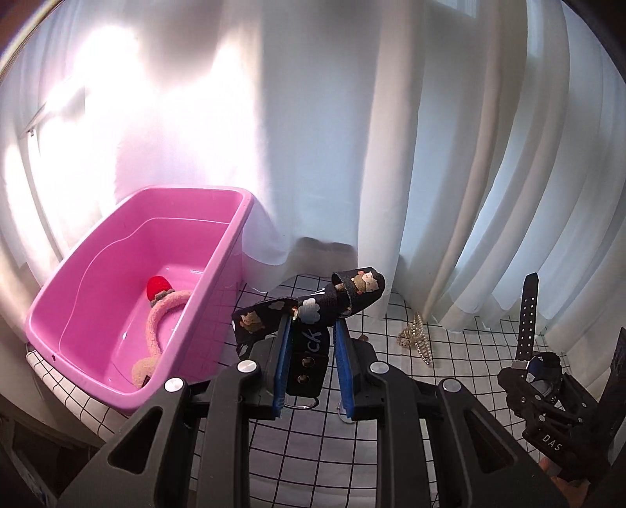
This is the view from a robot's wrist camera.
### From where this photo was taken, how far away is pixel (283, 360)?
~3.2 inches

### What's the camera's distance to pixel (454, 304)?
~15.4 inches

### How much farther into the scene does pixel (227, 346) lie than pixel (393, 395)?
~11.7 inches

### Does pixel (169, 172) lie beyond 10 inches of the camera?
yes

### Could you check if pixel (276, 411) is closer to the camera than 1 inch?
no

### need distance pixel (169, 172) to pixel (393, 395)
~19.4 inches

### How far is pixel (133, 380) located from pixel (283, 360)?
~12.3 inches

